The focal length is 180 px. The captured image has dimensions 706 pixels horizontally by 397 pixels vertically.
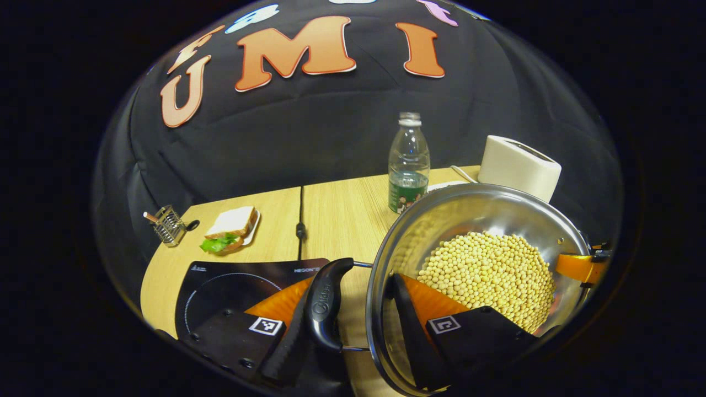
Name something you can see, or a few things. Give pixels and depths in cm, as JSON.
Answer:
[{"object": "induction cooktop", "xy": [237, 286], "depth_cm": 16.3}, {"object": "bottle", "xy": [408, 162], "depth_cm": 21.5}, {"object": "counter", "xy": [342, 220], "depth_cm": 34.4}, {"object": "pot", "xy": [485, 243], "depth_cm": 18.0}, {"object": "black side handle", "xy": [326, 300], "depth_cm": 9.5}]

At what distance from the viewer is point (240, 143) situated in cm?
45.6

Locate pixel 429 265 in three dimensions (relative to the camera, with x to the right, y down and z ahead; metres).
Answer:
(0.090, 0.087, 0.180)

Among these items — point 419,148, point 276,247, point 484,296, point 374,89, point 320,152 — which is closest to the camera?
point 484,296

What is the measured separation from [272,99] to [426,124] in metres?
0.454

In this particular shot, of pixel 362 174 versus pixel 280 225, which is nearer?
pixel 280 225

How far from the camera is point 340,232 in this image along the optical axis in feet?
1.029

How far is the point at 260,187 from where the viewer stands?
22.57 inches

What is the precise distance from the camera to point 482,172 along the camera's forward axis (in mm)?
392

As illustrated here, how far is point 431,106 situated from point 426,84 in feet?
0.267

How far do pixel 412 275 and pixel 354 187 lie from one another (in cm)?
31.6

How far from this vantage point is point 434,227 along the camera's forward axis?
0.188m

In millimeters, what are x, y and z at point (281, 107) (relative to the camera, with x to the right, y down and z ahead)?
(-207, -305, 415)

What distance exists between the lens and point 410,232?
0.535ft

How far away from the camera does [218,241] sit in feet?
0.837

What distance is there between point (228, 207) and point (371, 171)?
473 mm

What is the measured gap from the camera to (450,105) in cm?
39.7

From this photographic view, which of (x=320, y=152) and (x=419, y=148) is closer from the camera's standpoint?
(x=419, y=148)
